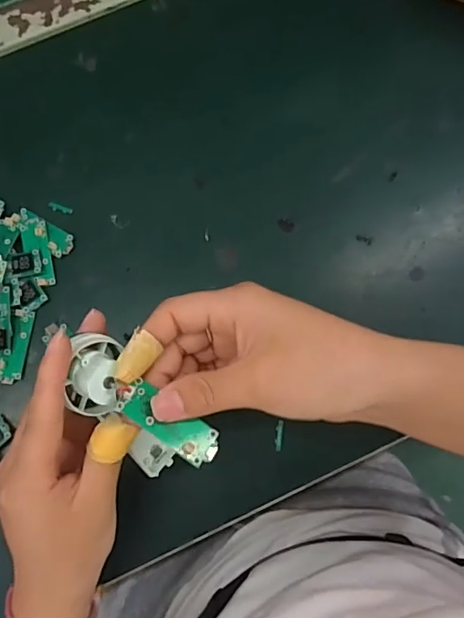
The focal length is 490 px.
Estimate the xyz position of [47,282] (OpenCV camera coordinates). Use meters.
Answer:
(-0.134, -0.019, 0.347)

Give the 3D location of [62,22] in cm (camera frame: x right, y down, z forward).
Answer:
(-14.2, -24.0, 38.8)

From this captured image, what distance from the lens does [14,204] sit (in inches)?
14.01

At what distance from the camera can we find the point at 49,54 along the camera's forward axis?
15.03 inches

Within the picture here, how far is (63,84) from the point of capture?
0.375m

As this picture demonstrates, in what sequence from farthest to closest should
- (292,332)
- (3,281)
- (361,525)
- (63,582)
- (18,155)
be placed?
(361,525)
(18,155)
(3,281)
(63,582)
(292,332)

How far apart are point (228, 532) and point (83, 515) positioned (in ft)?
0.716

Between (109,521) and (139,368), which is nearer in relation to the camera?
(139,368)

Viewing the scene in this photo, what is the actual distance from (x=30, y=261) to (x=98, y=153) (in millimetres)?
99

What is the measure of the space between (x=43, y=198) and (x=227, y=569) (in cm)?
32.6

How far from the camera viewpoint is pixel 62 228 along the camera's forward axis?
355mm

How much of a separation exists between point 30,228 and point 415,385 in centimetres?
27.6

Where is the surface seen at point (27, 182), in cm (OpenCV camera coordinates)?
(-15.7, -9.7, 36.1)

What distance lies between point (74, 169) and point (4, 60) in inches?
4.67

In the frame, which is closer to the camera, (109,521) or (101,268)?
(109,521)

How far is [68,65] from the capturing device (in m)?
0.378

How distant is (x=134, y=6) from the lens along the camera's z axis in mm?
392

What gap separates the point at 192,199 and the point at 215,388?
0.185 m

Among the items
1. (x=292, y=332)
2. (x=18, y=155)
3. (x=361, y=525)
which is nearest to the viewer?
(x=292, y=332)

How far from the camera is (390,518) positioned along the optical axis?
1.396 ft

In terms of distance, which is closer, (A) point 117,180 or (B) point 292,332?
(B) point 292,332

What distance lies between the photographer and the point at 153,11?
39.1 centimetres

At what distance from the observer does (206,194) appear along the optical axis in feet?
1.198
